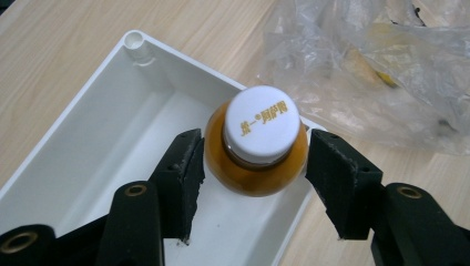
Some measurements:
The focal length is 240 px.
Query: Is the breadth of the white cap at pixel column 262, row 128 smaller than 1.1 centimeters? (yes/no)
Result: no
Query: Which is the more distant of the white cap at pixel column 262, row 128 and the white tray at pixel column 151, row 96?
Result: the white tray
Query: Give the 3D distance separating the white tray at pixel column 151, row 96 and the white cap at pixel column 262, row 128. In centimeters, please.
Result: 22.3 centimeters
